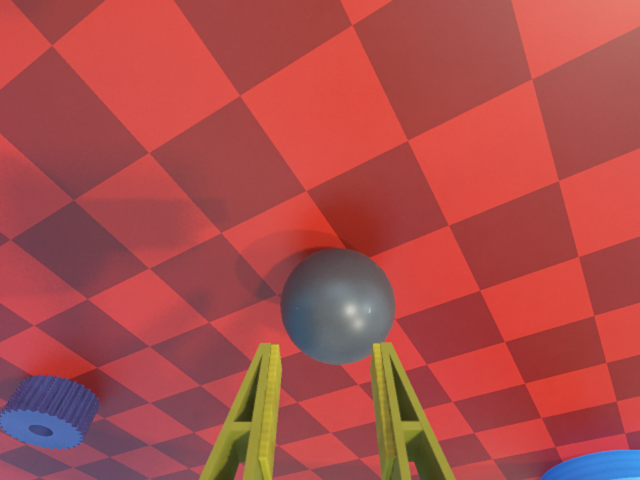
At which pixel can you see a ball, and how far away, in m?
[337,306], 0.139 m

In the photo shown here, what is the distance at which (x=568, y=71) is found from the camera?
126 mm

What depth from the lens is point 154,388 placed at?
9.63 inches

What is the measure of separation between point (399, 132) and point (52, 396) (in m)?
0.240

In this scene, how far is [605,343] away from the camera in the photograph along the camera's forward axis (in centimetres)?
20.4

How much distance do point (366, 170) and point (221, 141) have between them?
0.175 ft

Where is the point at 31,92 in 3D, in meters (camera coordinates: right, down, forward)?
(-0.097, -0.049, 0.136)

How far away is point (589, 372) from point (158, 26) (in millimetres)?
257

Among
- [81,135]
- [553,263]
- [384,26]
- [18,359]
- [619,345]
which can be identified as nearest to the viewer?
[384,26]

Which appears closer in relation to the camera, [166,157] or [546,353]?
[166,157]

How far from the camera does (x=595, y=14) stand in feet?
0.381

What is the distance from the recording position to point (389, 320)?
0.487 feet

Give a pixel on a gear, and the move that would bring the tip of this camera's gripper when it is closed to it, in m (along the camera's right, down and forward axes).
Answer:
(51, 411), offset (-0.152, 0.068, 0.130)

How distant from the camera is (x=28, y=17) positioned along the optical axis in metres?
0.122

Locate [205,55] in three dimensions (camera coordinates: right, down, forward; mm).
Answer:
(-36, -58, 127)

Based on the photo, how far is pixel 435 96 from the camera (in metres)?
0.132

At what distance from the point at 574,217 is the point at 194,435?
0.264m

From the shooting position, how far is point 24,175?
156 mm

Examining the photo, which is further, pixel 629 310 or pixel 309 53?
pixel 629 310
